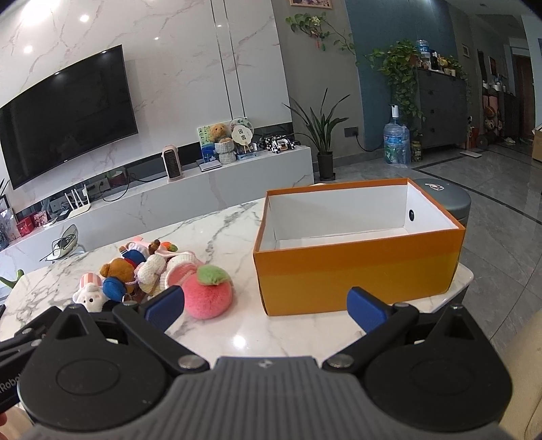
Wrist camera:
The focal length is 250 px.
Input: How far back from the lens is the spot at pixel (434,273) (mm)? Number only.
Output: 310
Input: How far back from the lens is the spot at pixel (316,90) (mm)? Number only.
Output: 1977
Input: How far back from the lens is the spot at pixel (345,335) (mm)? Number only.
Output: 292
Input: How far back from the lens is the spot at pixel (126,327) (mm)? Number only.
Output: 71
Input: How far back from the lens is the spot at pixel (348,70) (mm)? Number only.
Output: 1979
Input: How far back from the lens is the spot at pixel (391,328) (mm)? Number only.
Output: 72
